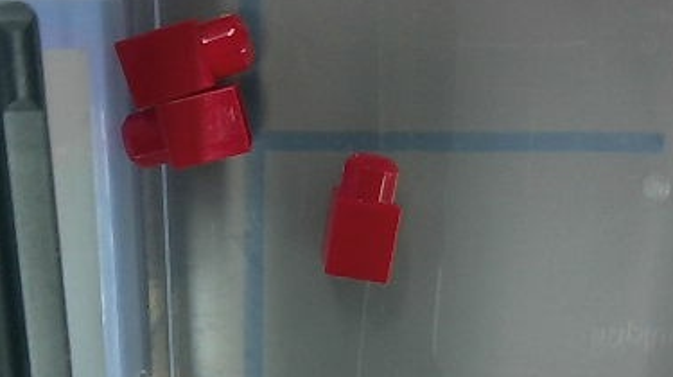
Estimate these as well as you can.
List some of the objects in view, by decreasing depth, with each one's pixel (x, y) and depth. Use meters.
1. red plastic block: [365, 216], 0.384 m
2. red plastic block: [209, 126], 0.374 m
3. red plastic block: [162, 65], 0.370 m

